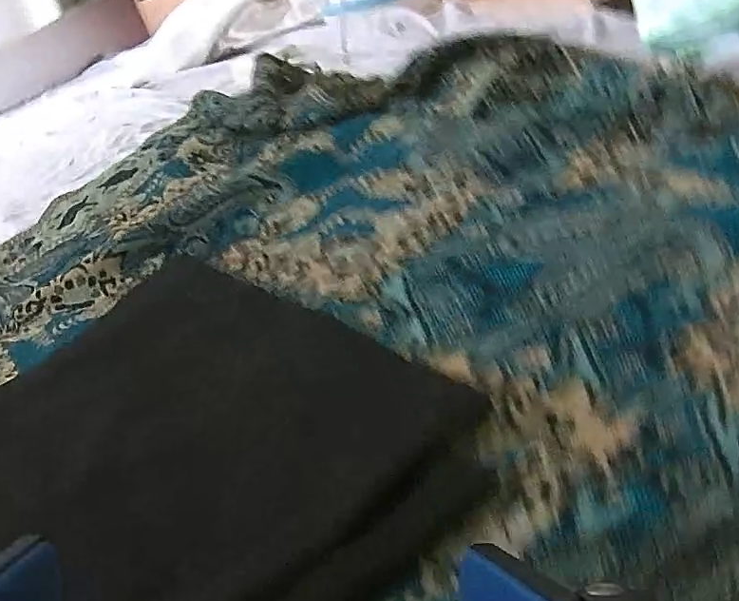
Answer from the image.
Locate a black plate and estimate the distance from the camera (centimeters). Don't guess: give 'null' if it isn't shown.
null
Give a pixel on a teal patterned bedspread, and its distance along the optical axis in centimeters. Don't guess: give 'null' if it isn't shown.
(x=697, y=360), 19 centimetres
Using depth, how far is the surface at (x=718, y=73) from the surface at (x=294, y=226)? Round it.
25 centimetres
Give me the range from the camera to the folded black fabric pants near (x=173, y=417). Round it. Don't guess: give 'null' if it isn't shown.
24 centimetres
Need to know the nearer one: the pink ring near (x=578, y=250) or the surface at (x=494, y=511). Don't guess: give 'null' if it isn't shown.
null
